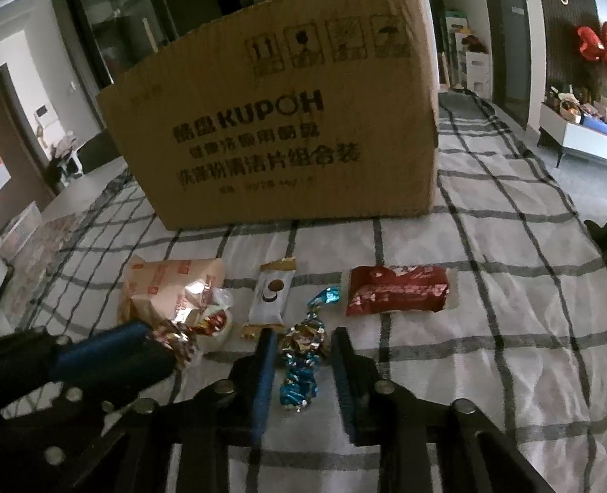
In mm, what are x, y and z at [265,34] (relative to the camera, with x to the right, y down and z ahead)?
(-19, -108, 106)

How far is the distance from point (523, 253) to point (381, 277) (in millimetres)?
105

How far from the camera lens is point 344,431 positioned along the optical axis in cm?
9.8

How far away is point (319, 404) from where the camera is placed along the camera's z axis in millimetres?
109

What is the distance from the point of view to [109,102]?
14.2 centimetres

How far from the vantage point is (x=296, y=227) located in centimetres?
20.3

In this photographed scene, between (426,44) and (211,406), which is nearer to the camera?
(211,406)

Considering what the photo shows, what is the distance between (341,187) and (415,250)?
2.41 inches

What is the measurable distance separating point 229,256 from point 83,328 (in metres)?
0.162

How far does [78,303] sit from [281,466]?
0.264 metres

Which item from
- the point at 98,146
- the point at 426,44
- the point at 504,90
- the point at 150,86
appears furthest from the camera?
the point at 504,90

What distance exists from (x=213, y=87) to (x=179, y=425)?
0.162 m

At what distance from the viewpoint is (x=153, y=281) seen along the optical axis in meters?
0.149

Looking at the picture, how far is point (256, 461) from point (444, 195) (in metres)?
0.214

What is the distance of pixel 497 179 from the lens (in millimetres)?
190

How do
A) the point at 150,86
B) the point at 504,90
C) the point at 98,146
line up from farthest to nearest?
the point at 504,90 > the point at 98,146 > the point at 150,86

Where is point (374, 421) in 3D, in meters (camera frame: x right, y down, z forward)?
(0.020, 0.050, 0.064)

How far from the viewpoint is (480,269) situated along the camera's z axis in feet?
0.451

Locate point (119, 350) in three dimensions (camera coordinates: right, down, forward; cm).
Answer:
(-8.5, 4.7, 9.8)

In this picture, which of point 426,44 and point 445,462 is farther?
point 426,44

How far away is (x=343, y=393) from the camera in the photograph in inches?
3.13

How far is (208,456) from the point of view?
0.046 meters

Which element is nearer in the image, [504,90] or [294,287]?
[294,287]
